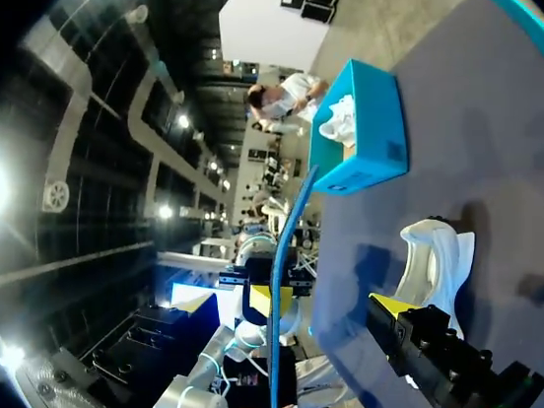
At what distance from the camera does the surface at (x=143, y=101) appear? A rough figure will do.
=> The surface at (x=143, y=101) is at a depth of 175 inches.
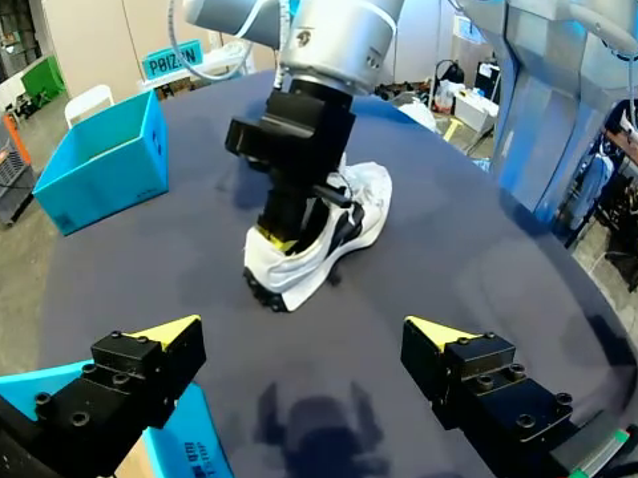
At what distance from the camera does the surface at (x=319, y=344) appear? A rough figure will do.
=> The surface at (x=319, y=344) is at a depth of 13 inches.
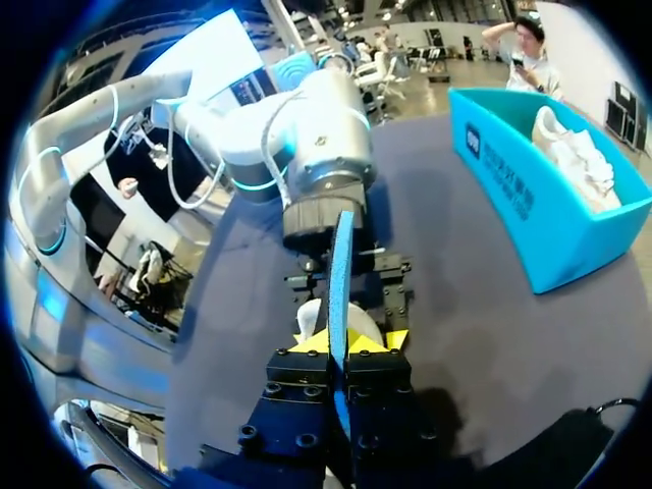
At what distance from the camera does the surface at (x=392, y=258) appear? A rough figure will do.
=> The surface at (x=392, y=258) is at a depth of 8 inches.
